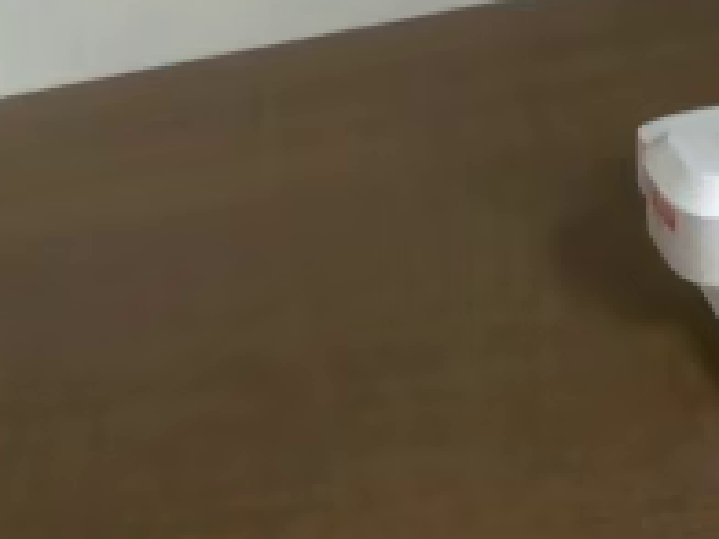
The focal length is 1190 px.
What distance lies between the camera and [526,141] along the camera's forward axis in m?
0.505

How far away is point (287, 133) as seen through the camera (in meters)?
0.536

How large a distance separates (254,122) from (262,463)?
0.228m

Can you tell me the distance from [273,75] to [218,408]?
0.820 ft

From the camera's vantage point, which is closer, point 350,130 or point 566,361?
point 566,361

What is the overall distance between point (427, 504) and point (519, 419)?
4.3cm

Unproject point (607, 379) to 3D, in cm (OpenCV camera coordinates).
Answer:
(7.1, 3.2, 37.9)

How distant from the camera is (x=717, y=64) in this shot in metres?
0.539

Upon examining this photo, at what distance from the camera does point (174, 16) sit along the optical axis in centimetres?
60.5

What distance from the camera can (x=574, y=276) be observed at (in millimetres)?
424

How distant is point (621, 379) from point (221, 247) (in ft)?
0.529

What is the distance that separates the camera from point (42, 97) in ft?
2.005

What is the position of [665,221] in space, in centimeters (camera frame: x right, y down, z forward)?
(8.6, -1.4, 37.0)

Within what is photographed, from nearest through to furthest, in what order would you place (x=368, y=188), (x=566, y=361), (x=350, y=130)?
(x=566, y=361) → (x=368, y=188) → (x=350, y=130)

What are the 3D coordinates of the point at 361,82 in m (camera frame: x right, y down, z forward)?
(-0.001, -0.089, 0.573)

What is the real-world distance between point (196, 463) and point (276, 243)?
0.122 meters

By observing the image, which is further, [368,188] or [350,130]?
[350,130]

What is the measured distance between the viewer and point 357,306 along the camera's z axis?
0.423 meters

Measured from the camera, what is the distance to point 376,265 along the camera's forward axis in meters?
0.441

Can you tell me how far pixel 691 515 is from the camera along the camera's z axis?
0.331 m

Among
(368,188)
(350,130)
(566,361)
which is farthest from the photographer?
(350,130)

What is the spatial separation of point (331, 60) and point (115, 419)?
270 millimetres
